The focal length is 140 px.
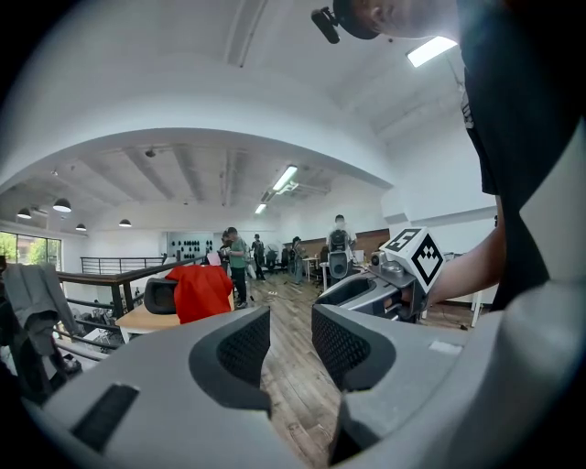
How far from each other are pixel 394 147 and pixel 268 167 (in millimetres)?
3237

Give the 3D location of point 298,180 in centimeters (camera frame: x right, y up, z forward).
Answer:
(16.0, 171.0, 406.4)

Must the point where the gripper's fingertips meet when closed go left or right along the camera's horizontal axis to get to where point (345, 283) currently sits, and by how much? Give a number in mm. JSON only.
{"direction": "right", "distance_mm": 85}

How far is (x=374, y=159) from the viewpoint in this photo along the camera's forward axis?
77.56 inches

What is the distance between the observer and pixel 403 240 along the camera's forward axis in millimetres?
190

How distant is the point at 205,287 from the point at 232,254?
2571mm

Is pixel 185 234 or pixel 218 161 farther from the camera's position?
pixel 185 234

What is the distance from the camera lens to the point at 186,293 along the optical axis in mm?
329

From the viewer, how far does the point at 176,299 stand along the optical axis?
12.15 inches

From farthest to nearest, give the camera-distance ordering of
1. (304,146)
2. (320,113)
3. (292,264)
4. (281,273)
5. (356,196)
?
1. (281,273)
2. (292,264)
3. (356,196)
4. (320,113)
5. (304,146)

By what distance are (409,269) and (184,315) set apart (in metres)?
0.53

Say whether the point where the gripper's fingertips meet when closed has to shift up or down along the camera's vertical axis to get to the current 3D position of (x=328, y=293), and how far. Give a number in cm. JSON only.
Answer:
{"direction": "down", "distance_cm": 4.2}

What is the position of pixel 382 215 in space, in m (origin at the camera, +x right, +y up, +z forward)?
(1.951, 0.459, 2.704)

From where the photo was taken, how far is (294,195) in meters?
5.12

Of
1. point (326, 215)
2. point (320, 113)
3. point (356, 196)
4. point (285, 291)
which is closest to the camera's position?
point (320, 113)

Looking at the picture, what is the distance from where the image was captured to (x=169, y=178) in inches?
145.55

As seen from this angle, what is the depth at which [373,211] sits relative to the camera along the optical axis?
9.520 ft

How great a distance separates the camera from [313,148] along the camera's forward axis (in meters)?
1.38

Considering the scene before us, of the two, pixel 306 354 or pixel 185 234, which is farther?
pixel 185 234

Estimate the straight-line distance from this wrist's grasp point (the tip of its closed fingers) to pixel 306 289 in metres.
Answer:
4.10

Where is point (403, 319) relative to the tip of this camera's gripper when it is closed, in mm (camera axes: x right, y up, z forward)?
(150, -65, 40)

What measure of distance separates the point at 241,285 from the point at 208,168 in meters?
3.58

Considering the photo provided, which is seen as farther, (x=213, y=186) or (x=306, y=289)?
(x=213, y=186)

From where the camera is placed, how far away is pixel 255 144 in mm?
1216

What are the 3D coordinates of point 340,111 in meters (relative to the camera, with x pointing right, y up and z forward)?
(0.781, 2.074, 1.759)

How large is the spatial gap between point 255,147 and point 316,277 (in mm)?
4142

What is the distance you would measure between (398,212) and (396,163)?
101.9cm
